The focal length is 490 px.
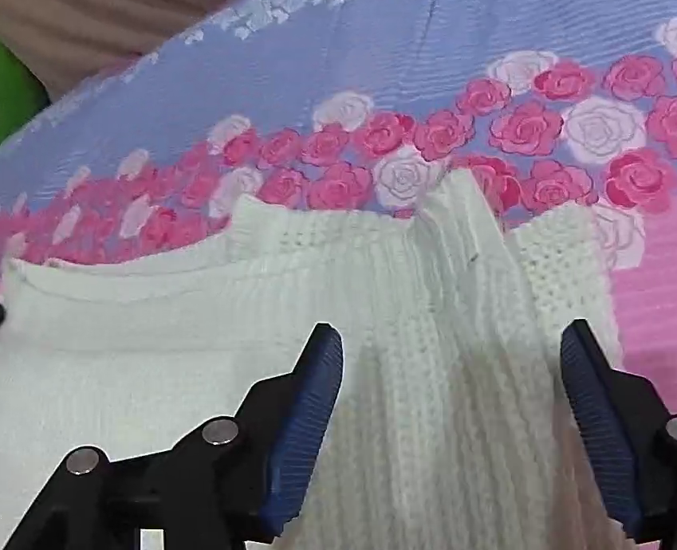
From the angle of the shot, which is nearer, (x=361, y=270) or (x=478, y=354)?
(x=478, y=354)

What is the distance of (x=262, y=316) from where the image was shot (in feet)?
0.60

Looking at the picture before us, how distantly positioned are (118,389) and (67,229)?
0.775 ft

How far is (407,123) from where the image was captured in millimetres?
240

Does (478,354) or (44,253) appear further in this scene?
(44,253)

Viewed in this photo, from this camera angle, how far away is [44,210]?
40.8cm

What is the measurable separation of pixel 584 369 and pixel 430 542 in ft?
0.18

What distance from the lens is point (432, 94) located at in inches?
9.61

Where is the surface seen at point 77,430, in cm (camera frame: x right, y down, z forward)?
(-11.4, 6.8, 18.3)

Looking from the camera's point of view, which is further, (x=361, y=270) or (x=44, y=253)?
(x=44, y=253)

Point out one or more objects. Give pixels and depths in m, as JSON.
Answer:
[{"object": "sweater", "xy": [194, 371], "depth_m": 0.178}]

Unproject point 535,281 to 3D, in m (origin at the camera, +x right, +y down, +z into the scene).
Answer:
(0.055, 0.003, 0.132)

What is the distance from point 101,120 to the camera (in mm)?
432

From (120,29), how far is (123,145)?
1.007 ft

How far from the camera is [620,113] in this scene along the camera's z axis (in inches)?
7.11

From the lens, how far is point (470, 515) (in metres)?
0.10

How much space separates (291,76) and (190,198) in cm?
10.7

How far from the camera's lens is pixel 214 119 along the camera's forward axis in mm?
338
